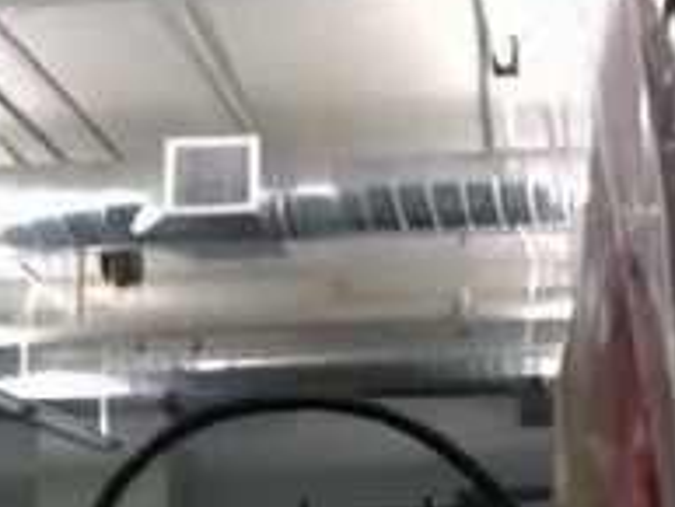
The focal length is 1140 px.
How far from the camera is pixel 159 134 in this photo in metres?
4.42

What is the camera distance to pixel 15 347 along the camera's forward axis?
5.32 meters

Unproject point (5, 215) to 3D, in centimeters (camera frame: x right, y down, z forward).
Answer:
(-122.1, -12.8, 456.3)

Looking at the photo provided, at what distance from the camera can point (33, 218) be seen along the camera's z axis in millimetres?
4548

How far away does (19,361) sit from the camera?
5.33 metres

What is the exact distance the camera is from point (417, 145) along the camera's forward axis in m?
4.33

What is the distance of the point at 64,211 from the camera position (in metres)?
4.54

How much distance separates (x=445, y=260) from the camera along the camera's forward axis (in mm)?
4691

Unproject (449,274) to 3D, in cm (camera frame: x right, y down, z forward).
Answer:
(48.7, 9.4, 477.1)

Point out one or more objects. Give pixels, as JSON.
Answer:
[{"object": "bag", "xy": [655, 428]}]

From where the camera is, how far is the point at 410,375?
4.97m
